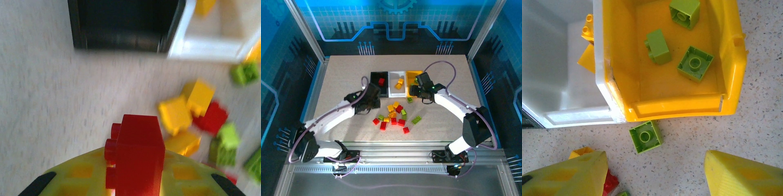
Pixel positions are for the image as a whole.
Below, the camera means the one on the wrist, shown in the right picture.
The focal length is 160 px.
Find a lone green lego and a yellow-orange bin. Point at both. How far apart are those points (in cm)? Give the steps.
Lone green lego: at (646, 137), depth ≈ 19.6 cm
Yellow-orange bin: at (732, 61), depth ≈ 12.8 cm
Difference in the image plane ≈ 10.5 cm
Depth difference = 19.6 − 12.8 = 6.8 cm
Straight-line distance = √(difference in the image plane² + depth difference²) = √(10.5² + 6.8²) = 12.5 cm
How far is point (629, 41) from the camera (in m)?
0.195
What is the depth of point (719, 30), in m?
0.164
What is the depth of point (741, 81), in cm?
13.4
